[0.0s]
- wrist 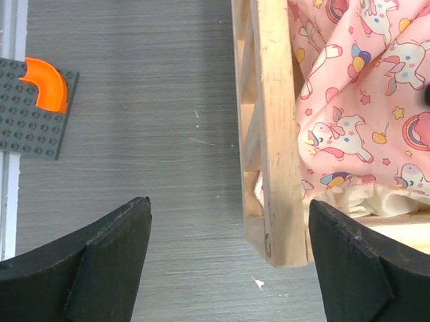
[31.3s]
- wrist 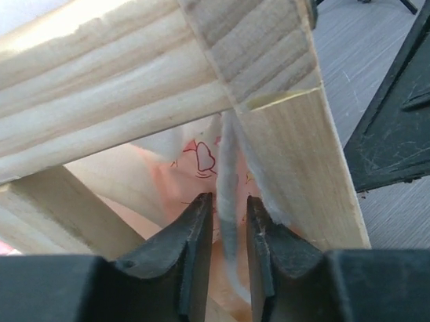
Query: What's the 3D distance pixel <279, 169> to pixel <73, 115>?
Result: Approx. 44 millimetres.
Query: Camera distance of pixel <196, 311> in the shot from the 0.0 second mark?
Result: Approx. 445 millimetres.
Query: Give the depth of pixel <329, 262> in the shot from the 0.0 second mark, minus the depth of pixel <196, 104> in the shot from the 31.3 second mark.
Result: 52 millimetres.
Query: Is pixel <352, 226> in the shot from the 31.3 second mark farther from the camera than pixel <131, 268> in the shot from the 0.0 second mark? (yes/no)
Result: No.
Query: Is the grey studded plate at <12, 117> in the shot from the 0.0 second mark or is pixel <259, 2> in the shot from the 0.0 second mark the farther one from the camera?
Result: The grey studded plate at <12, 117> in the shot from the 0.0 second mark.
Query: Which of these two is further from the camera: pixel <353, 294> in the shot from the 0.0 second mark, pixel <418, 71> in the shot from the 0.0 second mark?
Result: Pixel <418, 71> in the shot from the 0.0 second mark.
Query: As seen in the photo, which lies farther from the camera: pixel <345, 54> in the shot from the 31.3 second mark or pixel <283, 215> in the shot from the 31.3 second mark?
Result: Pixel <345, 54> in the shot from the 31.3 second mark.
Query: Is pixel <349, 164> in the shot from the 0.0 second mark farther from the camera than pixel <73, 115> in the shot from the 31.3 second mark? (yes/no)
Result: Yes.
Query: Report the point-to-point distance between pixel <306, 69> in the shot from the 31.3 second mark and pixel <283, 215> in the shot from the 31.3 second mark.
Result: Approx. 48 millimetres.
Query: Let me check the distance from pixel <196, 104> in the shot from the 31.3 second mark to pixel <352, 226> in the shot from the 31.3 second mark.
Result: Approx. 60 millimetres.
